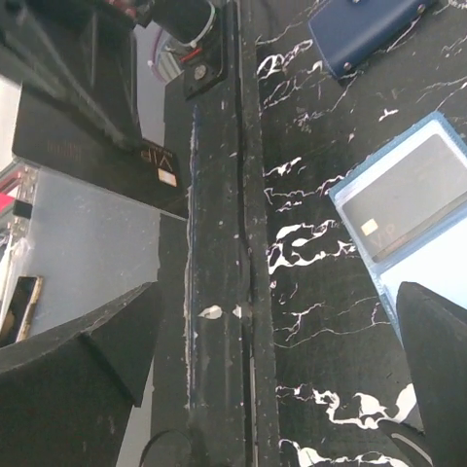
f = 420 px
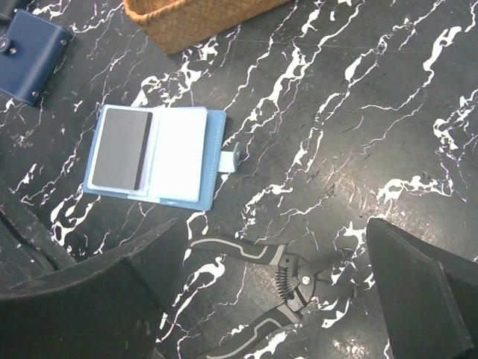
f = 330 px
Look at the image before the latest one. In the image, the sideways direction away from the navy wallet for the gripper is left.
